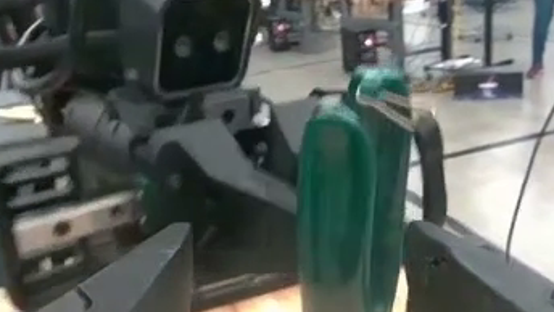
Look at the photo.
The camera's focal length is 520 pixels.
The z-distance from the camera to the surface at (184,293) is 9.3 cm.
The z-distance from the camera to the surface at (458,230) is 244.8 cm.
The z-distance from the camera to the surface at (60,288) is 17.2 cm.
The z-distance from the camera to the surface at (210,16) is 20.2 cm.
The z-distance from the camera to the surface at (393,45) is 529.2 cm.
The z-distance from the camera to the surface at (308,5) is 622.3 cm.
